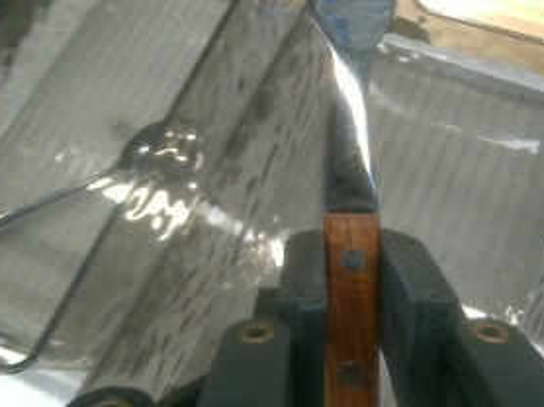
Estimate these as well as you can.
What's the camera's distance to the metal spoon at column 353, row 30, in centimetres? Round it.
11
